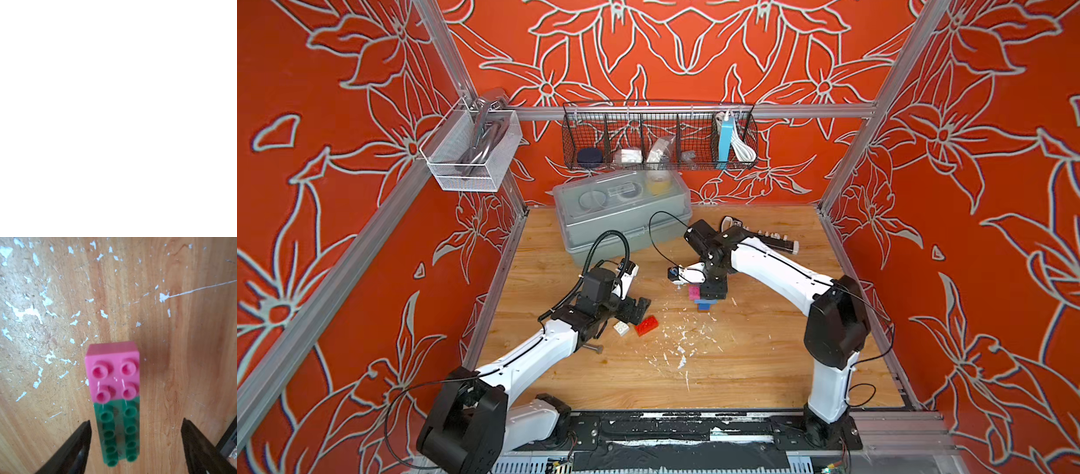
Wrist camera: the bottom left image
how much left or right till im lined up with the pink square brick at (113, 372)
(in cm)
Around 1.5 cm left.
